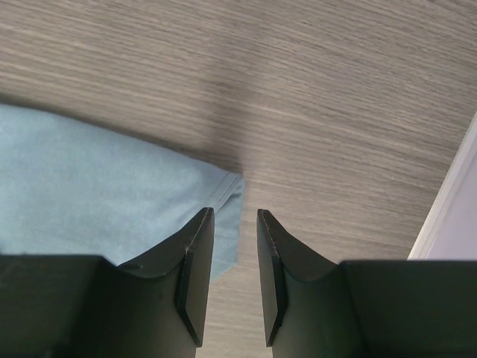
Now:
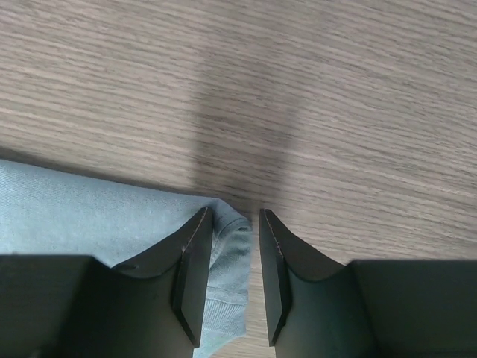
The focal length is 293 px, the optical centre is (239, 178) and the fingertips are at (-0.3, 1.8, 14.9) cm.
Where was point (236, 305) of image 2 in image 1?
[230, 238]
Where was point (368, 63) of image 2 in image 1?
[327, 44]
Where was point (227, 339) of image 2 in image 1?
[223, 270]
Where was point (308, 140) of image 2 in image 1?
[286, 102]
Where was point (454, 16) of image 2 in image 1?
[386, 11]
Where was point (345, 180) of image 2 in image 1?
[314, 134]
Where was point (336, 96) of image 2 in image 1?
[305, 68]
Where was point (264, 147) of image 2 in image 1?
[253, 106]
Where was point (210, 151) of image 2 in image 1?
[213, 109]
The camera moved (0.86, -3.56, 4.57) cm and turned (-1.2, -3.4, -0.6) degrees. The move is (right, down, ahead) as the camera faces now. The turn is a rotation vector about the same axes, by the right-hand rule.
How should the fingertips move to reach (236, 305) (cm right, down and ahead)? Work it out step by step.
Match in image 1: (230, 238)
Lens distortion: small
With the camera's turn undone = (230, 238) rotated by (1.2, 3.4, 0.6) degrees = (247, 232)
Parallax in y = 232 - 305 = -73 px
Pixels from centre = 232 - 178 = 54 px
Depth = (focal length * move down - pixels from centre * move ahead) / parallax = (293 * (-3.56) - 54 * 4.57) / (-73) = (-1043.08 - 246.78) / (-73) = -1289.86 / (-73) = 17.7 cm
Right of the camera = (x - centre x) * depth / focal length = (236 - 239) * 17.7 / 293 = -0.2 cm
Down from the camera = (y - centre y) * depth / focal length = (305 - 178) * 17.7 / 293 = 7.7 cm
Offset = (right, down, depth) - fingertips = (-0.2, 7.7, 17.7) - (-0.3, 1.8, 14.9) = (0.1, 5.9, 2.8) cm
Would the fingertips close on that exact spot? no
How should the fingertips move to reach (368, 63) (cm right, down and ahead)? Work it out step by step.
Match in image 1: (327, 44)
Lens distortion: small
With the camera's turn undone = (327, 44) rotated by (1.2, 3.4, 0.6) degrees = (349, 35)
Parallax in y = 35 - 63 = -28 px
Pixels from centre = 35 - 178 = -143 px
Depth = (focal length * move down - pixels from centre * move ahead) / parallax = (293 * (-3.56) - (-143) * 4.57) / (-28) = (-1043.08 - (-653.51)) / (-28) = -389.57 / (-28) = 13.9 cm
Right of the camera = (x - centre x) * depth / focal length = (368 - 239) * 13.9 / 293 = 6.1 cm
Down from the camera = (y - centre y) * depth / focal length = (63 - 178) * 13.9 / 293 = -5.5 cm
Offset = (right, down, depth) - fingertips = (6.1, -5.5, 13.9) - (-0.3, 1.8, 14.9) = (6.4, -7.3, -1.0) cm
Would the fingertips close on that exact spot? no
